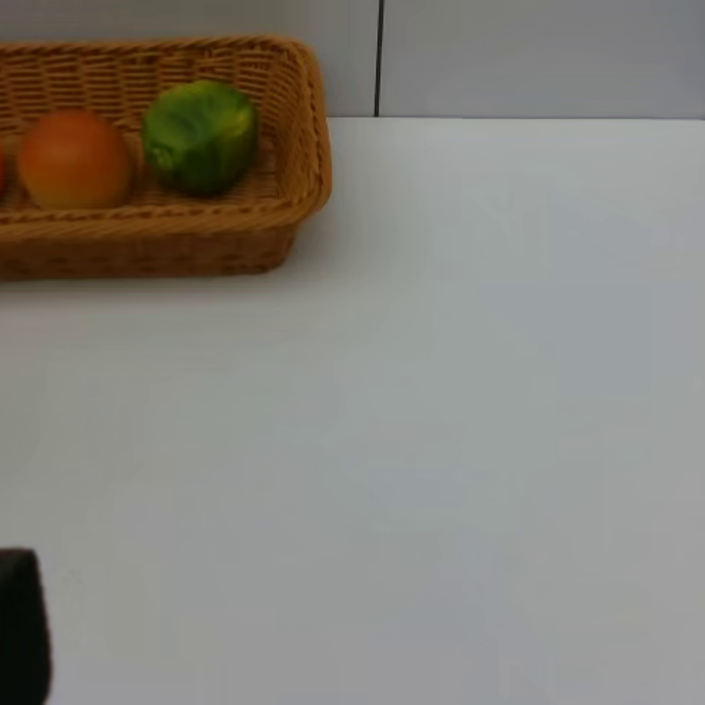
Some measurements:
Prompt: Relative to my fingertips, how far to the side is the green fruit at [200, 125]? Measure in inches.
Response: Left by 3.9in.

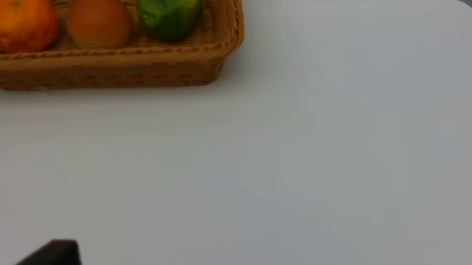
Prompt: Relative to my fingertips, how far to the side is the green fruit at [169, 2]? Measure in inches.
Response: Left by 3.9in.

